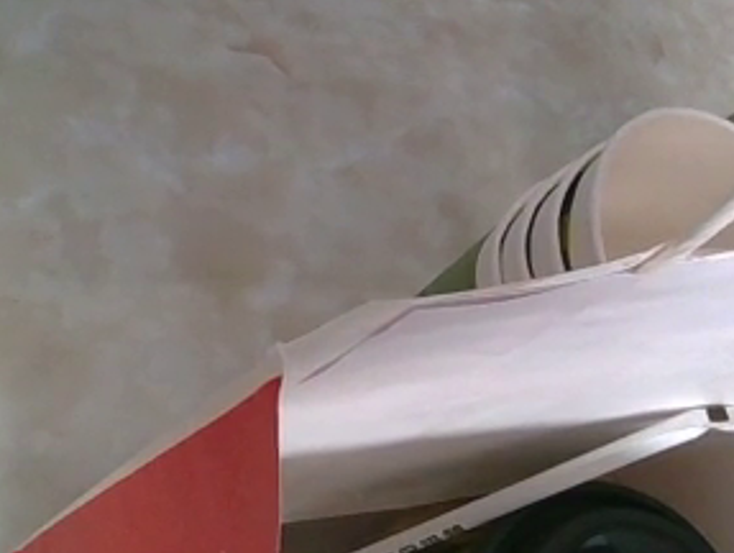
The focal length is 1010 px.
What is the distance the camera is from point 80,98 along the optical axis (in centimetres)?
39.0

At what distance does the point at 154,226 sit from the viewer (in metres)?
0.39

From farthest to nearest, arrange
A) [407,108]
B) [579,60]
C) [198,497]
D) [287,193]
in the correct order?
[579,60] → [407,108] → [287,193] → [198,497]

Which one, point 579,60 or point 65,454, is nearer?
point 65,454

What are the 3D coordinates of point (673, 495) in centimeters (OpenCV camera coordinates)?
(9.9, 7.0, 33.2)

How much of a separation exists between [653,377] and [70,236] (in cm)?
23.1

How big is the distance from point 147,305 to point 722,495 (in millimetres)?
209

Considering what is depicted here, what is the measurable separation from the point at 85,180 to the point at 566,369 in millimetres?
240

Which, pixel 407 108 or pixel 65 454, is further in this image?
pixel 407 108

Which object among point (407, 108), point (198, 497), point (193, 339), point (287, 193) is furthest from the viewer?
point (407, 108)

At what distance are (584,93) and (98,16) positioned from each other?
241 mm

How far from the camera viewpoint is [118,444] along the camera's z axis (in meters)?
0.36

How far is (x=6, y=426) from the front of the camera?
0.34 meters

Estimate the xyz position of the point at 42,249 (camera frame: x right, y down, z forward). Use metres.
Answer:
(-0.120, -0.010, 0.366)

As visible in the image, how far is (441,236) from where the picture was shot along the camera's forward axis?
0.44 meters

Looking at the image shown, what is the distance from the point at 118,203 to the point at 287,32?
115mm

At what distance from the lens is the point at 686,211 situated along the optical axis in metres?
0.32

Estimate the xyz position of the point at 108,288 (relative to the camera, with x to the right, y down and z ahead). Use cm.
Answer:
(-9.7, 0.4, 37.3)

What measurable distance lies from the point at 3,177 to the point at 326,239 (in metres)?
0.13

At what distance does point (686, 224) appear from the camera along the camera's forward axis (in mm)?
326

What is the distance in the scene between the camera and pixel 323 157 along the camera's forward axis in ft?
1.41

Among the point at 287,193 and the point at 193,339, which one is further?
the point at 287,193

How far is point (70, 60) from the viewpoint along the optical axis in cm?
39.3
